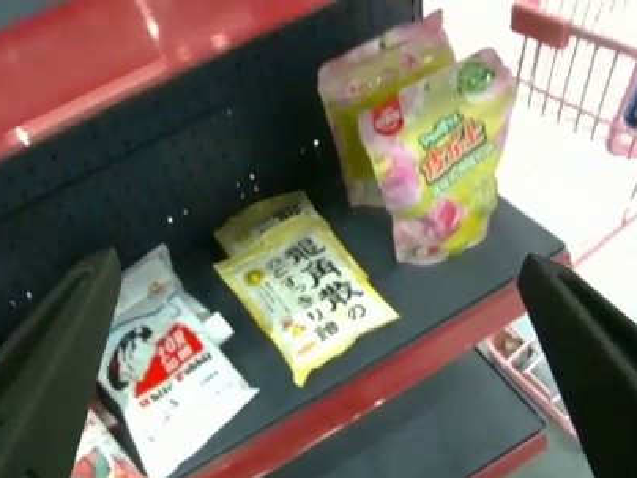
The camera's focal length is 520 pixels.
<question>If the image were mistakenly rotated a full 360 degrees, which side of centre would the green-pink pouch land on, left or right?</question>
<answer>Right.</answer>
<question>If someone accidentally deleted half the image and the green-pink pouch survived, which half went, left or right?</question>
<answer>Left.</answer>
